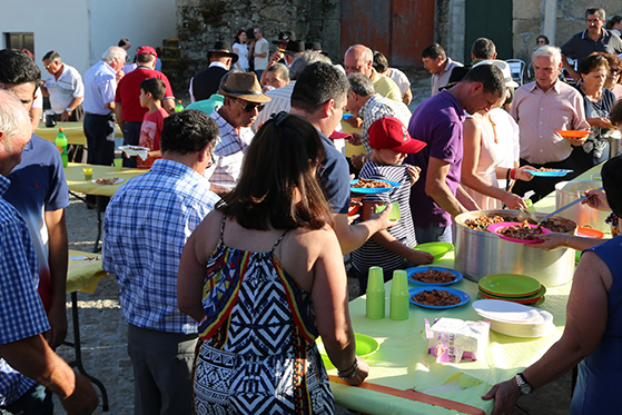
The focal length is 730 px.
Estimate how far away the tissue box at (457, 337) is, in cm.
275.2
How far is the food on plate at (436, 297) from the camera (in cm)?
328.5
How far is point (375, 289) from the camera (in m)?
3.17
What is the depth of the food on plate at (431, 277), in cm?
352.9
